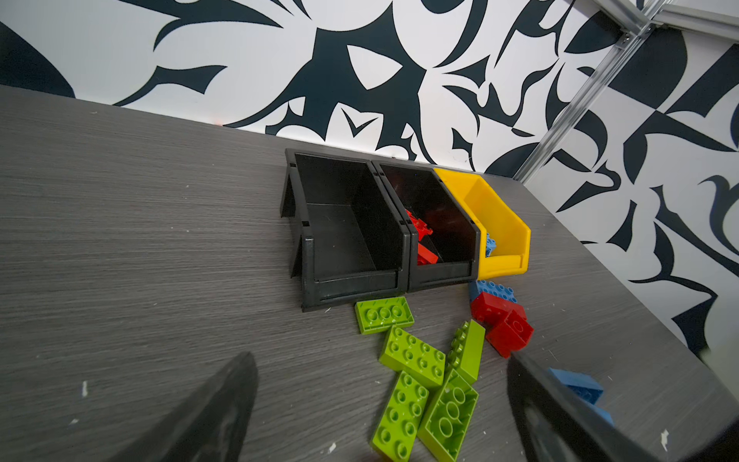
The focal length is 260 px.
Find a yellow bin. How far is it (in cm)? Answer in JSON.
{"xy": [494, 217], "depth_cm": 46.3}
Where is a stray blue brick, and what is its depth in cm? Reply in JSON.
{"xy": [578, 382], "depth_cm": 29.4}
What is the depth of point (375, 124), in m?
0.589
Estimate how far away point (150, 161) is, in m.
0.342
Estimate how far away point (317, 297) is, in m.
0.248
